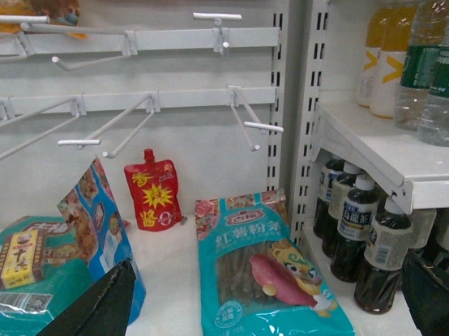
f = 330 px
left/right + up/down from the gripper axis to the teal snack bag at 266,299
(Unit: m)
0.037 m right and 0.290 m down.
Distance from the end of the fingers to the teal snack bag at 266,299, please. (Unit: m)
0.389 m.
